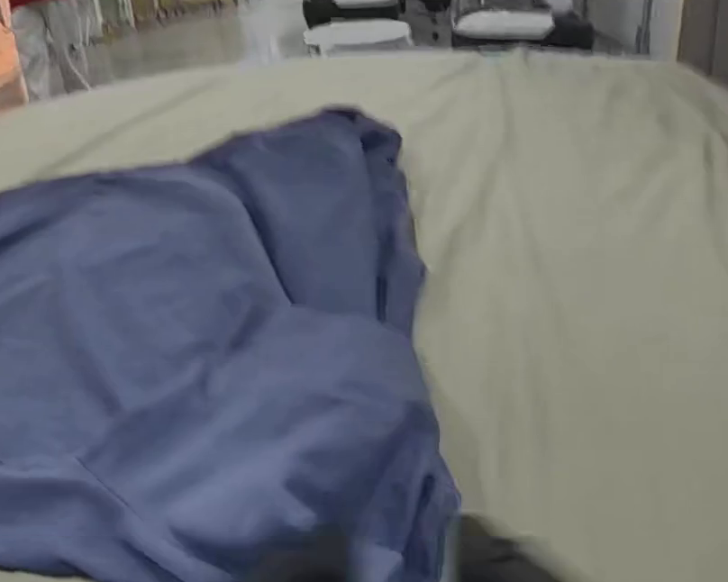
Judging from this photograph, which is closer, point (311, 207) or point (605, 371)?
point (605, 371)

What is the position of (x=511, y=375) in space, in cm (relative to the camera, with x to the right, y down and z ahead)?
(8.1, 4.7, 27.2)

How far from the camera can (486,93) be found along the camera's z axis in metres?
0.702

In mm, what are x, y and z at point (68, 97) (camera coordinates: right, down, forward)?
(-694, -450, 1022)

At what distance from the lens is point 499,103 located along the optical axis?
0.659 metres

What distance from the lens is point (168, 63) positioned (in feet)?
12.061

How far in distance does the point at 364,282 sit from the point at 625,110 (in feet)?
1.733

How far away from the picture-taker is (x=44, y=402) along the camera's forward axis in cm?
27.4

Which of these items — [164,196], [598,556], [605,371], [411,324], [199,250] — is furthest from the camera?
[164,196]

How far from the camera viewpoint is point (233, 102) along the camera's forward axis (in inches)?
29.88

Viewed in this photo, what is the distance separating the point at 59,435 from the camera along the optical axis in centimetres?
25.3

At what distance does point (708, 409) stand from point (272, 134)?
0.420m

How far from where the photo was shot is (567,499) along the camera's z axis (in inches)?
8.15

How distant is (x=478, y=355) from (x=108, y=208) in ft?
1.208

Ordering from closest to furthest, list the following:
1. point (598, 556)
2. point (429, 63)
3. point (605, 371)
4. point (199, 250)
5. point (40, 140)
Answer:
1. point (598, 556)
2. point (605, 371)
3. point (199, 250)
4. point (40, 140)
5. point (429, 63)

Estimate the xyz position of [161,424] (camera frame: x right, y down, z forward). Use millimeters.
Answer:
(-104, 67, 244)

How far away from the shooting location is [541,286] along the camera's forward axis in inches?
13.08

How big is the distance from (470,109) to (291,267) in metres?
0.414

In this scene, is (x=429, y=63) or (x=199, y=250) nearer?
(x=199, y=250)

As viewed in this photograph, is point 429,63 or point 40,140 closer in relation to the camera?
point 40,140

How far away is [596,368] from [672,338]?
0.208 ft

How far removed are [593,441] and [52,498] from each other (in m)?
0.268

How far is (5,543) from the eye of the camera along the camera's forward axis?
0.624ft
